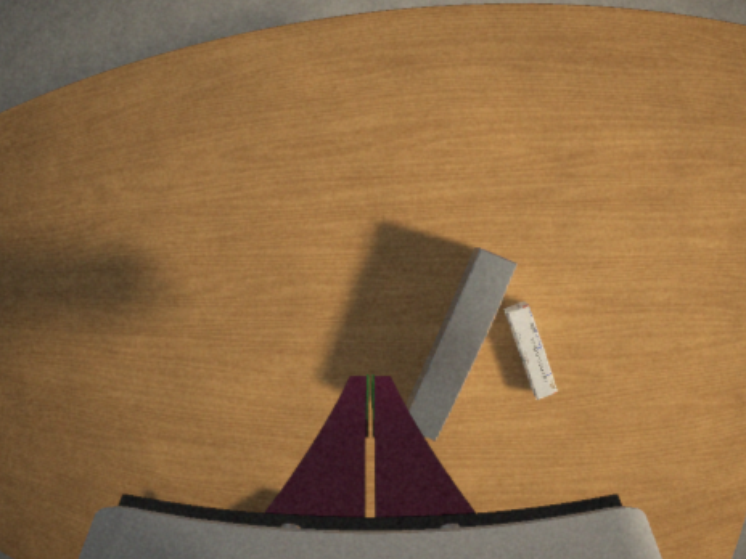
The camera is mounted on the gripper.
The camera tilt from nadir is 10 deg.
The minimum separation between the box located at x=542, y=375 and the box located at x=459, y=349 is 10 mm.
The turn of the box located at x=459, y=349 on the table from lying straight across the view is 68 deg.
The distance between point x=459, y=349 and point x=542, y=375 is 60 mm.
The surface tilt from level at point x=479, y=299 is 0 deg.
